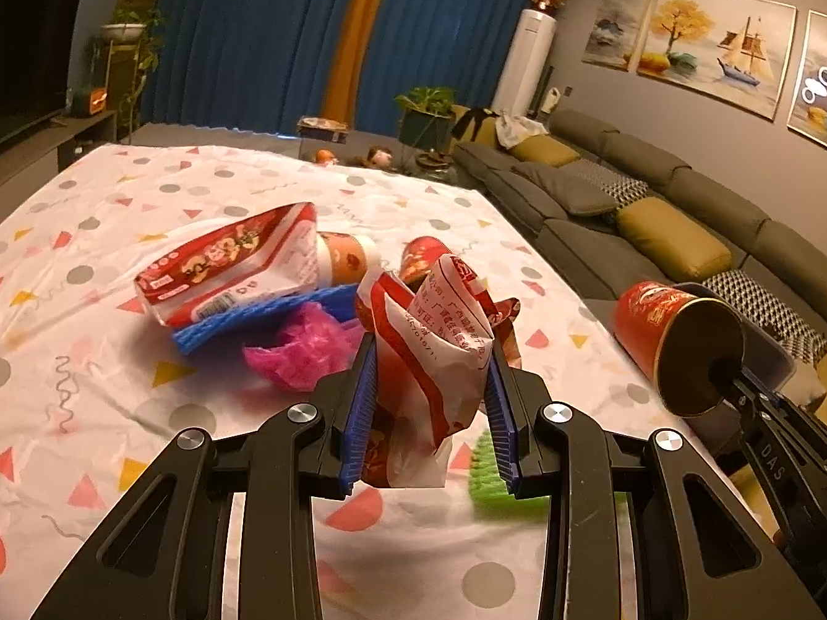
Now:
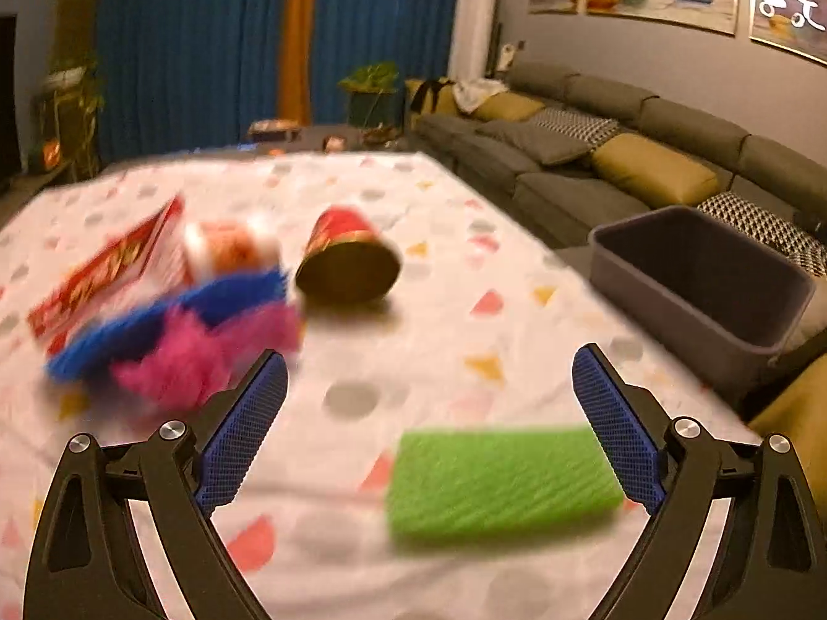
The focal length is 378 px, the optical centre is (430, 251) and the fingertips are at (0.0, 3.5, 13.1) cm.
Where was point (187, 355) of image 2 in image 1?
[323, 347]
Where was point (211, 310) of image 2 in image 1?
[339, 309]
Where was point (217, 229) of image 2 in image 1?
[334, 238]
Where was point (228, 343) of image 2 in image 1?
[348, 339]
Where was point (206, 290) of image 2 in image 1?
[338, 292]
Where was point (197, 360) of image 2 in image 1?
[331, 351]
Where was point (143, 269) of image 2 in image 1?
[269, 261]
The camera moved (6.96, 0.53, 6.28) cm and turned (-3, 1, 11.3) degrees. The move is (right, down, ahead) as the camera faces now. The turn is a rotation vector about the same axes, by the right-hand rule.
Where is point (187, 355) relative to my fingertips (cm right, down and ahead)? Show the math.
Same point in image 1: (323, 347)
Lens distortion: too large to triangulate
Estimated depth ≈ 16.2 cm
Right of the camera ≈ -12.7 cm
Down from the camera ≈ 5.4 cm
From the fingertips = (right, down, depth) − fingertips = (-12.7, 5.4, 16.2) − (0.0, 3.5, 13.1) = (-12.7, 1.9, 3.1) cm
If I closed now, would that point be between the fingertips? no
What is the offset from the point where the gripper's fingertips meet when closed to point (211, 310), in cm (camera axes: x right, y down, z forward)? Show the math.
Same point in image 1: (339, 309)
Lens distortion: too large to triangulate
Estimated depth ≈ 19.6 cm
Right of the camera ≈ -13.1 cm
Down from the camera ≈ 3.5 cm
From the fingertips = (right, down, depth) − fingertips = (-13.1, 3.5, 19.6) − (0.0, 3.5, 13.1) = (-13.1, 0.0, 6.5) cm
If I closed now, would that point be between the fingertips? no
